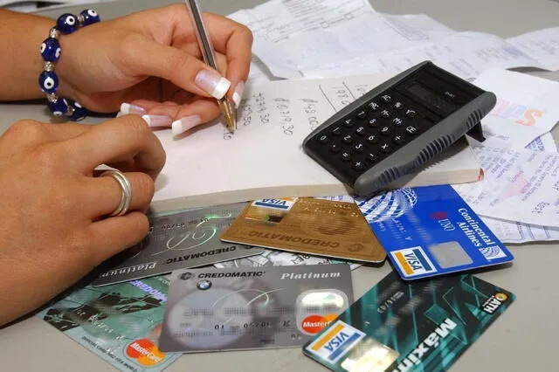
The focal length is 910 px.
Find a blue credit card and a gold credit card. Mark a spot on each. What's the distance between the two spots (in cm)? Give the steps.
Blue credit card: pixel (431, 232), depth: about 45.3 cm
Gold credit card: pixel (307, 229), depth: about 46.1 cm
Offset across the image: about 6.2 cm
Depth offset = 46.1 - 45.3 = 0.8 cm
Distance = sqrt(offset across the image^2 + depth offset^2) = sqrt(6.2^2 + 0.8^2) = 6.3 cm
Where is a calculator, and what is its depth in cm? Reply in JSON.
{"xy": [399, 127], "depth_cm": 49.7}
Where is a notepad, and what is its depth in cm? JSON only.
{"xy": [278, 150], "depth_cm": 51.6}
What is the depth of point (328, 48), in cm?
65.3
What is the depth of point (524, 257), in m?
0.450
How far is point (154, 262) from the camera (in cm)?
45.5
